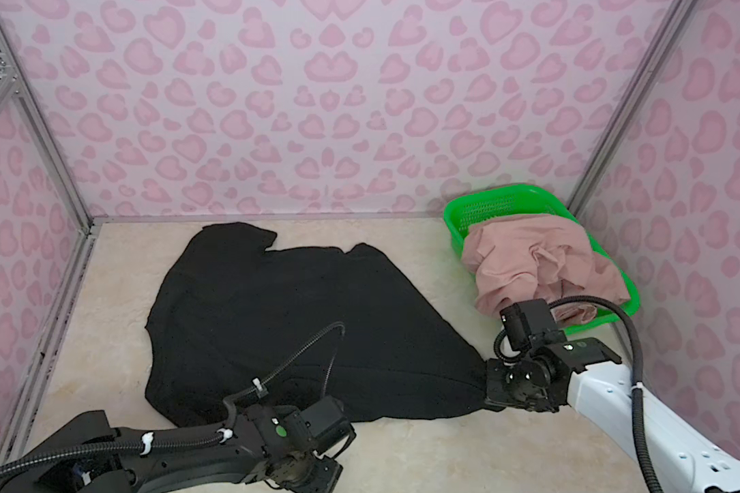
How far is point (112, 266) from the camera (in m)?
1.153
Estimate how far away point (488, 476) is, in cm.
85.0
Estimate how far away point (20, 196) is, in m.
1.016
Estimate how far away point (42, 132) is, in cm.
104.8
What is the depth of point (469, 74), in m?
0.994
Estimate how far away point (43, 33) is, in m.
0.922
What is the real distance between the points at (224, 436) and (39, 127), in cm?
81.0
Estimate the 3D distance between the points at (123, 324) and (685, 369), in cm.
107.2
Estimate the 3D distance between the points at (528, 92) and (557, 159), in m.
0.209
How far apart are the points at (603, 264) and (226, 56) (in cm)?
83.3
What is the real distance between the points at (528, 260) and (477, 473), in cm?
37.5
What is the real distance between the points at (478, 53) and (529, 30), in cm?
9.3
